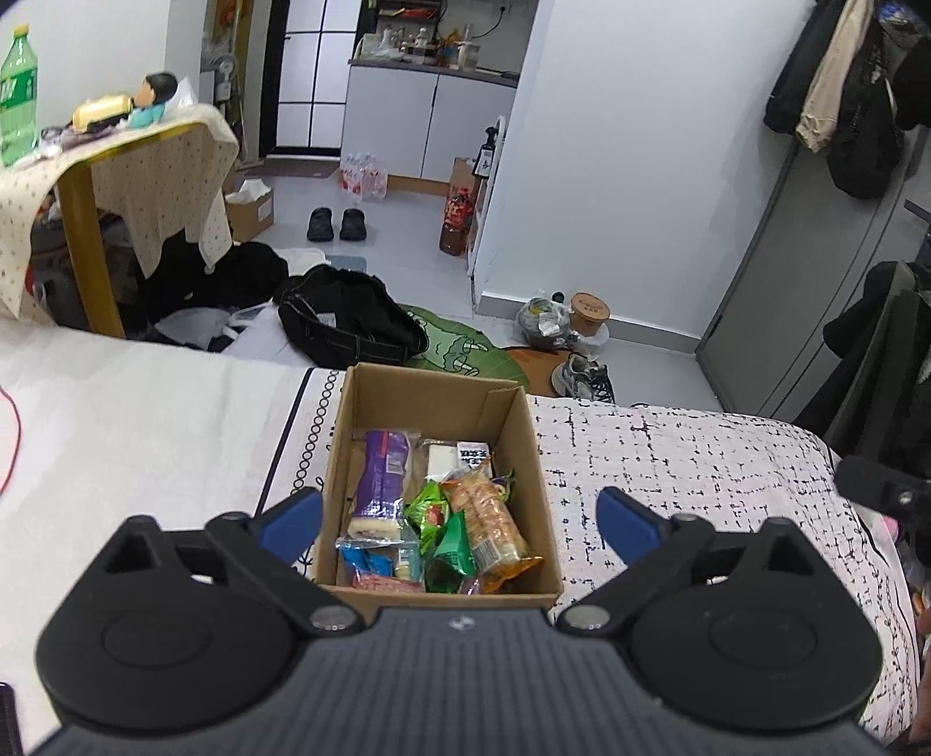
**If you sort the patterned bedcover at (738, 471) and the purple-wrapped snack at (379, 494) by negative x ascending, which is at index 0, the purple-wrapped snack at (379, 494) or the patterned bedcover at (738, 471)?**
the patterned bedcover

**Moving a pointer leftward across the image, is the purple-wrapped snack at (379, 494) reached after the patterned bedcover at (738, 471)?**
yes

